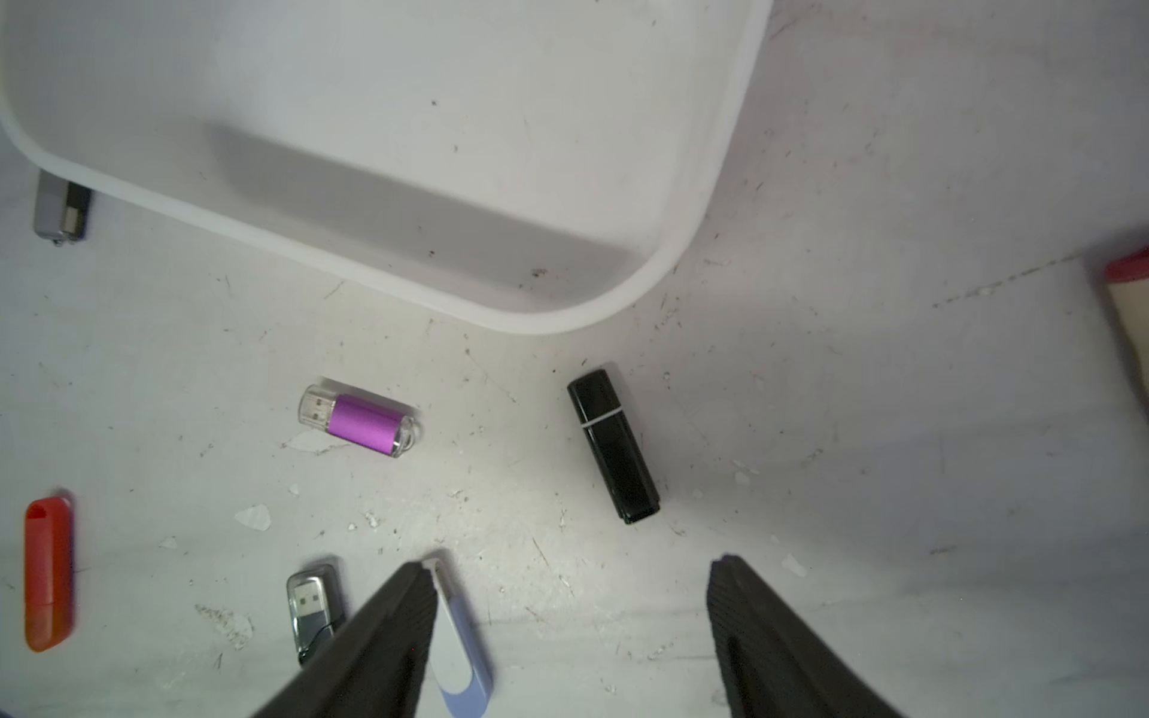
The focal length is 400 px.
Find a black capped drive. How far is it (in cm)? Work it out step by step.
Pixel: (613, 444)
Edge pixels: (593, 454), (635, 437)
Size in the image = √((635 − 593)² + (454 − 437)²) = 45 px
True size ≈ 1.8 cm
Depth = focal length × true size ÷ size in the image = 400 × 1.8 ÷ 45 = 16.0 cm
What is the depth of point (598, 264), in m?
0.174
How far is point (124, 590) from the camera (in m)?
0.194
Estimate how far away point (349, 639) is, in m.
0.069
